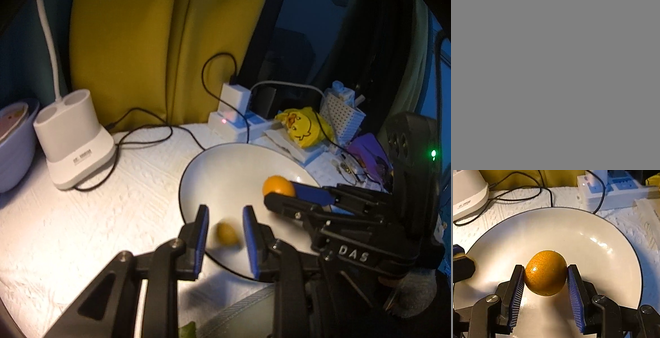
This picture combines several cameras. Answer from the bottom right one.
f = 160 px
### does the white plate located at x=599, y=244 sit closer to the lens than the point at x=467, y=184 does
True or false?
True.

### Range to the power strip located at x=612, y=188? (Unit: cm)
20.7 centimeters.

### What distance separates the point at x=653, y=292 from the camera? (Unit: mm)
135 millimeters.

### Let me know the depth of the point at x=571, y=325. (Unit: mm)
127 millimeters.

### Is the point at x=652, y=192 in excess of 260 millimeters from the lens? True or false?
False.

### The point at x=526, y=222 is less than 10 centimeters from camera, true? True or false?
False.

